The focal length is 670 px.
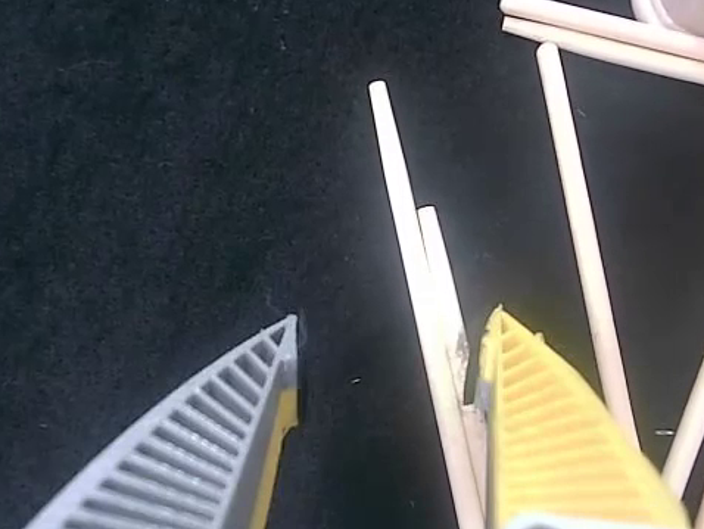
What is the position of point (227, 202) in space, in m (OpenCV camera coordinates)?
(-0.032, -0.016, 0.171)

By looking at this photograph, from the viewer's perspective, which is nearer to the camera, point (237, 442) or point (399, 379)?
point (237, 442)

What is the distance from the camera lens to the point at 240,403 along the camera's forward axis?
0.364ft

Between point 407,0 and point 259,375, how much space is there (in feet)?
0.386

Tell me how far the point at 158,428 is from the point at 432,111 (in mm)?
111

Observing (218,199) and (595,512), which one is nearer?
(595,512)

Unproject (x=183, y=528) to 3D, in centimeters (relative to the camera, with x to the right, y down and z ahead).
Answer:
(-2.1, 3.3, 8.7)

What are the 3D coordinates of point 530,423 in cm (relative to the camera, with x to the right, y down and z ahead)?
(2.8, 2.5, 10.4)

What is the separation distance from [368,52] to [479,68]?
30 millimetres

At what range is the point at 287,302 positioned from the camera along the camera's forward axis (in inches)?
6.55

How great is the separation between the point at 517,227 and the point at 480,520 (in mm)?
71

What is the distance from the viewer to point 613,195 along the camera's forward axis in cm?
17.3

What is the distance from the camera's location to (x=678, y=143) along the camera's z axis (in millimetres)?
176

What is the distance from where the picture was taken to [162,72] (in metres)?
0.179

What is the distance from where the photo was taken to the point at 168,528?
86mm

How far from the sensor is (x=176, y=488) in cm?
9.4

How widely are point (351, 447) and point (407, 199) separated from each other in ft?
0.203

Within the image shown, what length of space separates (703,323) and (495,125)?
0.072m

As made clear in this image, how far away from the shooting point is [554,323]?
0.544 feet

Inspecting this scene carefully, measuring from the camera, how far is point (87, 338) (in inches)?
6.46
